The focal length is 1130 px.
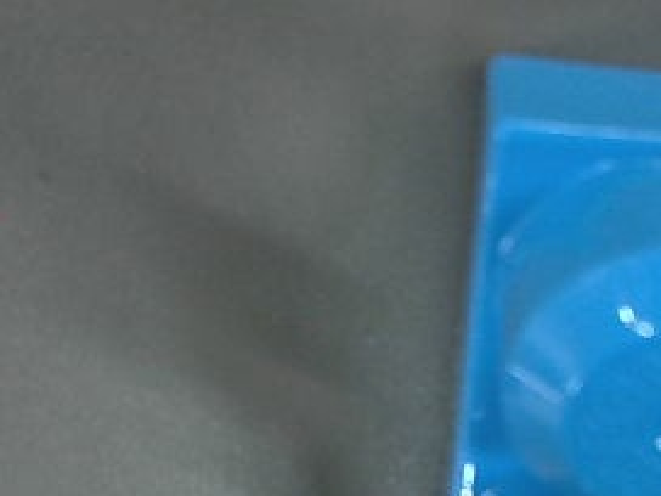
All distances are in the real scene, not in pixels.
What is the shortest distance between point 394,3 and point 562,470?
0.164ft

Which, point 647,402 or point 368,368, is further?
point 368,368

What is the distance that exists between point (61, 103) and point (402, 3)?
38mm

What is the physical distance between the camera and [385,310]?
0.134m

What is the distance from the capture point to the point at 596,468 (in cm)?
9.6

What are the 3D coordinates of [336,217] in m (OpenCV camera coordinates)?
(0.001, -0.003, 0.128)

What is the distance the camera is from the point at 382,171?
0.125 m

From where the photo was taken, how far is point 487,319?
0.365 feet

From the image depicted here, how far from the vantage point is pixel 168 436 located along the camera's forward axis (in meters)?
0.146

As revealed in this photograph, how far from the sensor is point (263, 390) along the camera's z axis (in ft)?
0.462

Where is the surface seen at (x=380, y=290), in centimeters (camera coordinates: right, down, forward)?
(0.6, 0.5, 13.2)

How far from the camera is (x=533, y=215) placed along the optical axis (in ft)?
0.346

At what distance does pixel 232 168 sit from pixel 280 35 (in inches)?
0.65

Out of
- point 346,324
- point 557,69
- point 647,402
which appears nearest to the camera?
point 647,402

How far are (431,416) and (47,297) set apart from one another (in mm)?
48

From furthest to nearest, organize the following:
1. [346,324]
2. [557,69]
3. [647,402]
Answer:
[346,324], [557,69], [647,402]

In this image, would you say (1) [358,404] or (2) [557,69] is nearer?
(2) [557,69]

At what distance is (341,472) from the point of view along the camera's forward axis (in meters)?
0.146

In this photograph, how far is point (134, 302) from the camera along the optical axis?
13.7 centimetres

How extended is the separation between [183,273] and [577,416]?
0.183 ft

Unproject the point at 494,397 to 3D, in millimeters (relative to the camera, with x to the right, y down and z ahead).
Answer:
(17, 15, 114)

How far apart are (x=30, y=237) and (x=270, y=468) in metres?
0.041

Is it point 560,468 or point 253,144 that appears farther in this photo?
point 253,144
